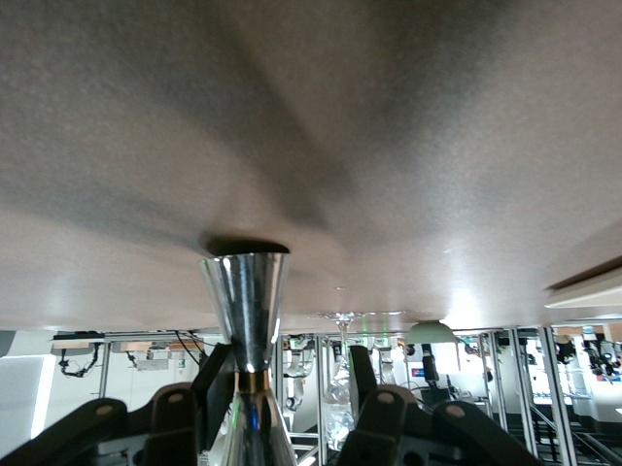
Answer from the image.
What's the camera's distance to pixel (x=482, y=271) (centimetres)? 24.3 centimetres.
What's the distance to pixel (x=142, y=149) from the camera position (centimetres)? 8.0 centimetres.
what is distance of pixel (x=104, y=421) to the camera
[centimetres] 10.2 centimetres.
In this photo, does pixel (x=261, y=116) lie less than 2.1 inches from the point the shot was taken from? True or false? False.
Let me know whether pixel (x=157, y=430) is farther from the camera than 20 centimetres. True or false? False.
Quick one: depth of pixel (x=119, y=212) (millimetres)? 116 millimetres.
